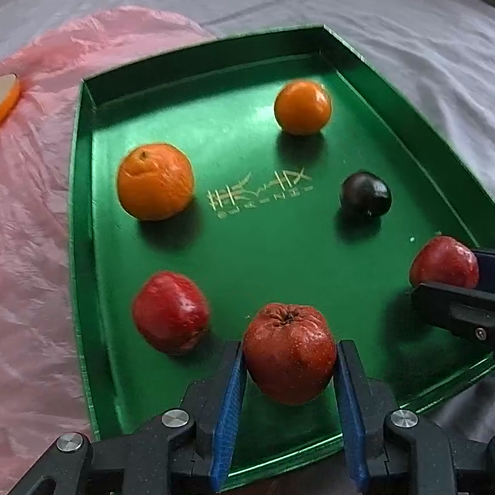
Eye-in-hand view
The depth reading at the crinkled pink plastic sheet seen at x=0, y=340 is 155 millimeters.
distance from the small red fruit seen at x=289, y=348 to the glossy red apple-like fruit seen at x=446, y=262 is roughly 81 millimeters
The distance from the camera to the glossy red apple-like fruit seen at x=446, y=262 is 142 millimeters.
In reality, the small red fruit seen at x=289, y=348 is 30 millimeters wide.
